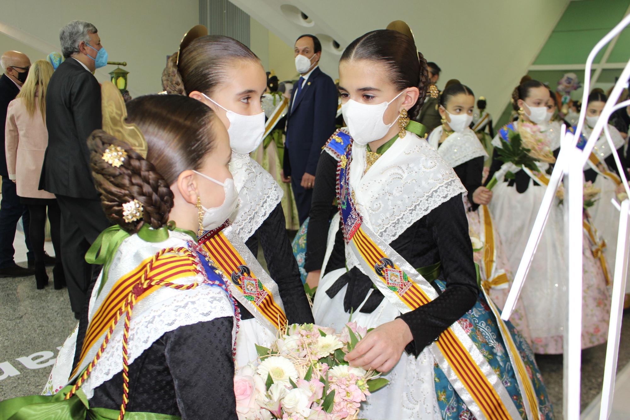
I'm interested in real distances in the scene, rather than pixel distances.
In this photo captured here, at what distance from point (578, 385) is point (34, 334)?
2950mm

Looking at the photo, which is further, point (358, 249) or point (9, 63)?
point (9, 63)

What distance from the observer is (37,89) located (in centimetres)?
331

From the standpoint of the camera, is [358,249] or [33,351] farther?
[33,351]

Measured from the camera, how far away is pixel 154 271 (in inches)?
31.3

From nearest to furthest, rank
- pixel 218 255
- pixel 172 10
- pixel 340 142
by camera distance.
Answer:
1. pixel 218 255
2. pixel 340 142
3. pixel 172 10

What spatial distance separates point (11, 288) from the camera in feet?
11.3

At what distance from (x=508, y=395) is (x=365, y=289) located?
1.44 feet

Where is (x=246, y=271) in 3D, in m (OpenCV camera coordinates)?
(-0.17, 0.15, 1.23)

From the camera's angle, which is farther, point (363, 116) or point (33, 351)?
point (33, 351)

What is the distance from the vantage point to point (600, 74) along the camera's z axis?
400 inches

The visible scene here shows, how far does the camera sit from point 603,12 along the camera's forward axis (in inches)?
417

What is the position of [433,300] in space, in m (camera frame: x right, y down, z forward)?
(0.29, 0.22, 1.21)

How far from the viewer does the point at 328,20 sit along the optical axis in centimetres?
526

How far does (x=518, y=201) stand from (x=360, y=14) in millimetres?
3426

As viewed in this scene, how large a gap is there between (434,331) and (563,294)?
1.77 metres

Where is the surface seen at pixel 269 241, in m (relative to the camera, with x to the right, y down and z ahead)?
(-0.12, 0.08, 1.29)

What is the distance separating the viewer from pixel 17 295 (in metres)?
3.31

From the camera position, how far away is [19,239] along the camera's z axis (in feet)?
16.2

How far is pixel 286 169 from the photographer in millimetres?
4750

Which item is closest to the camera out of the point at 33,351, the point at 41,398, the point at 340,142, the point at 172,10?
the point at 41,398

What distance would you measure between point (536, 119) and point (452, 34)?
4260 mm

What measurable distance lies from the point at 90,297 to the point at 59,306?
2500 millimetres
